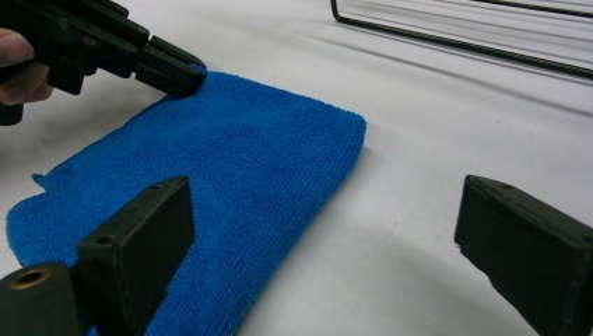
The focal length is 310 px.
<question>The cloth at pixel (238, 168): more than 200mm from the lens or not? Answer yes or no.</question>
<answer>No</answer>
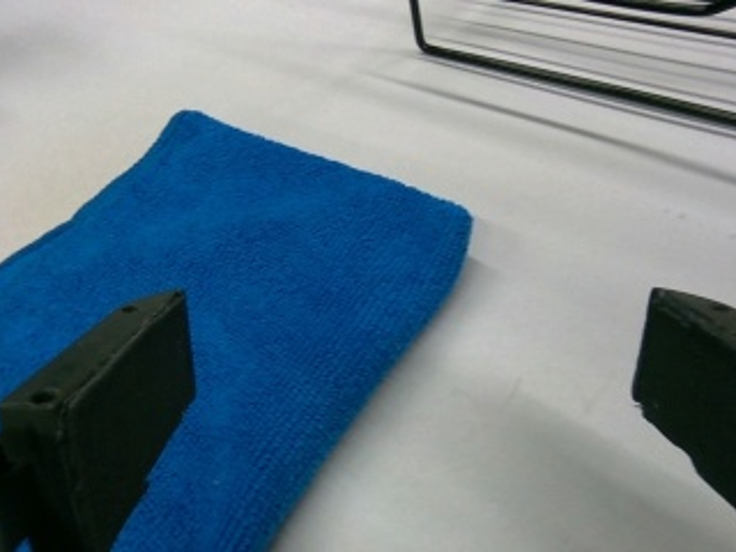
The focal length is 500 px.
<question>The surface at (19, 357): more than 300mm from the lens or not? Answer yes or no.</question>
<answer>No</answer>
